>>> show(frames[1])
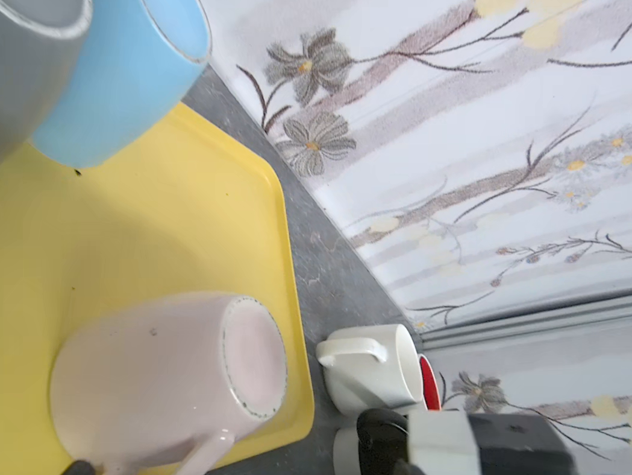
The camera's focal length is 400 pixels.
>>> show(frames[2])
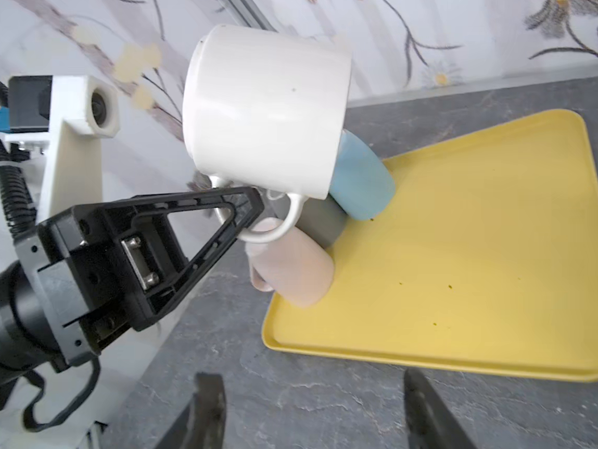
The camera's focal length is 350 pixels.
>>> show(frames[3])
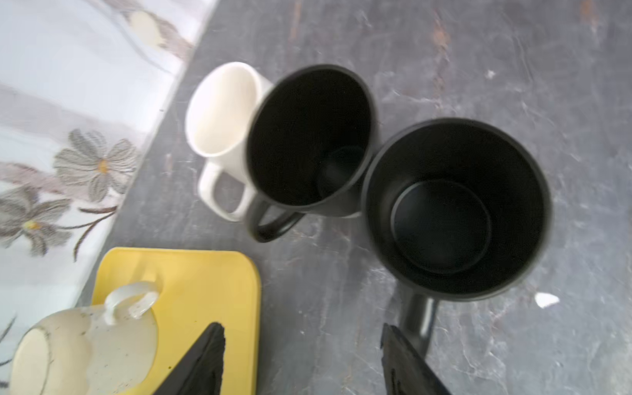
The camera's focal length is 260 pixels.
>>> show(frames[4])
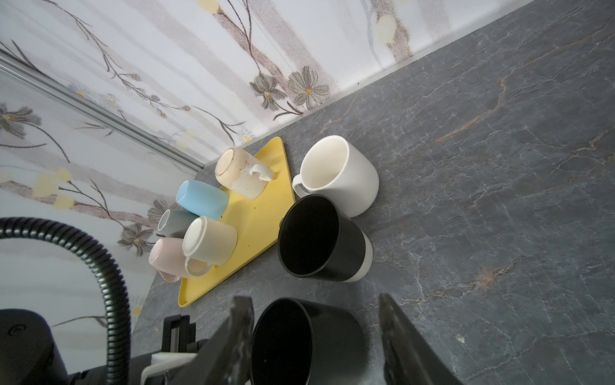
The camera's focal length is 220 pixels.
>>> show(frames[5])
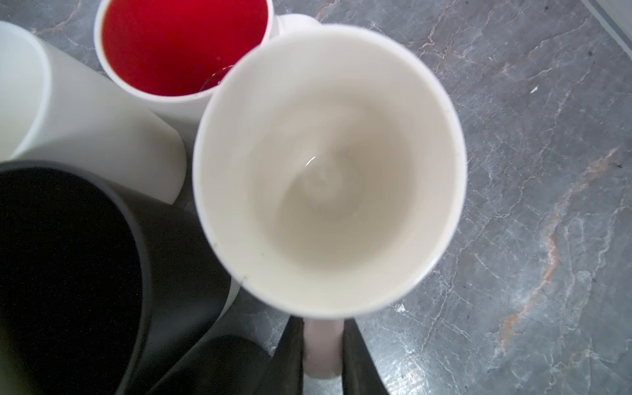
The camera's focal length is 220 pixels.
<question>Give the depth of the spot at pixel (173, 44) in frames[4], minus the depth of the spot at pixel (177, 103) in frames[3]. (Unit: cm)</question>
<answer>11.0 centimetres</answer>
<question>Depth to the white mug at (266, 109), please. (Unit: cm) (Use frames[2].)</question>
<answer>17.1 centimetres</answer>
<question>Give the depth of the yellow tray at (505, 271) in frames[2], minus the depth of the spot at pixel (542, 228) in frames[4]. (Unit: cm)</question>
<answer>12.7 centimetres</answer>
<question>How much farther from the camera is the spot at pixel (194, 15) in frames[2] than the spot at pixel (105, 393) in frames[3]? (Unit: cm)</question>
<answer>38.5 centimetres</answer>
